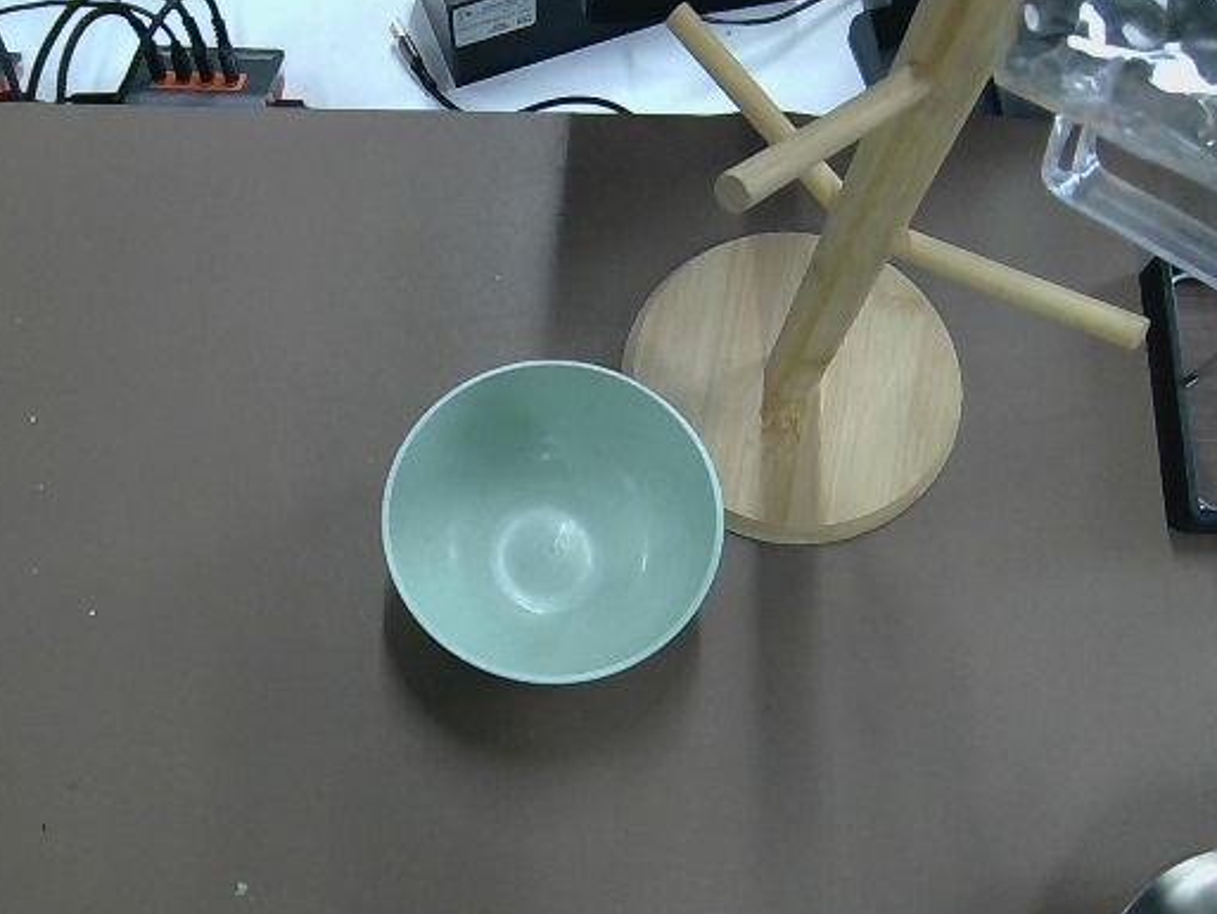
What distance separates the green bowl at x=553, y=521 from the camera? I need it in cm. Maybe 48.0 centimetres.
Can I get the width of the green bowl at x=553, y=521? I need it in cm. Around 13.3 centimetres, I'd say.
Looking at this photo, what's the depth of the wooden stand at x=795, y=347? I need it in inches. Close to 17.5 inches.
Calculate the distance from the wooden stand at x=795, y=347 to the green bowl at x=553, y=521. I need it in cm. Around 12.4 centimetres.
